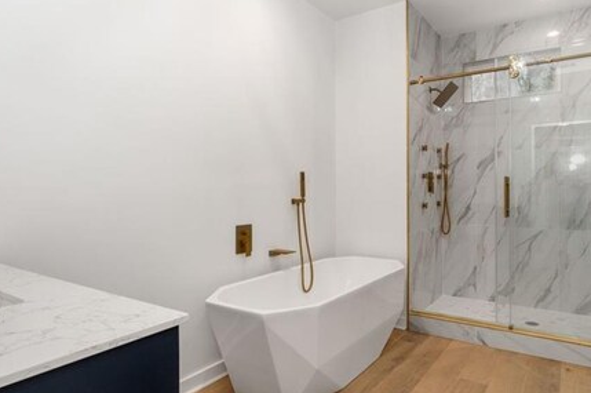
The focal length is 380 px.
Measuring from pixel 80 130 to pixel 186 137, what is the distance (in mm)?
513

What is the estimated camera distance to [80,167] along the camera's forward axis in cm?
174

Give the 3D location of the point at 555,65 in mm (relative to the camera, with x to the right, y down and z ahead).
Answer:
(1833, -921, 2426)

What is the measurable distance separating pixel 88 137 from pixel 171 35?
2.27ft

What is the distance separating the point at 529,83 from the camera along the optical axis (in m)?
2.52

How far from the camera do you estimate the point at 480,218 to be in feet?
10.6

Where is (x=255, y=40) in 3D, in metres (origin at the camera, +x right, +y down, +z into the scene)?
(-0.25, -1.02, 2.47)

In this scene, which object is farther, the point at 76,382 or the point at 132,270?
the point at 132,270

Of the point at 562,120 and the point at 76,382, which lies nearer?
the point at 76,382

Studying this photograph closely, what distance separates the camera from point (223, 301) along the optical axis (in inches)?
77.5

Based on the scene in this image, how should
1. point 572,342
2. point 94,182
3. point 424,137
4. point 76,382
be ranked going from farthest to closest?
point 424,137
point 572,342
point 94,182
point 76,382

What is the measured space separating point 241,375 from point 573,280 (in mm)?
2295

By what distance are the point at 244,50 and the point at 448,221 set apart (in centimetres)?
230

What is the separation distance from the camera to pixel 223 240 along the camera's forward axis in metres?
2.32

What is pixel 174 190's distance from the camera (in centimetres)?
207

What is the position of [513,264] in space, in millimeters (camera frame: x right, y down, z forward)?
(1601, 493, 2625)

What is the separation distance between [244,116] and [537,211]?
2151mm

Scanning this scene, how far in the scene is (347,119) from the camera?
3161 mm

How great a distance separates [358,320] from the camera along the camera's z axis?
6.74ft

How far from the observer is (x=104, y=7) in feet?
5.83

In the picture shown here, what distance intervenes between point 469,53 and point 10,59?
346 cm

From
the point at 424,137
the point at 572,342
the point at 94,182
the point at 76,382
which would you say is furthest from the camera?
the point at 424,137

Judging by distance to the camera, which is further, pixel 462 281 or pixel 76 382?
pixel 462 281
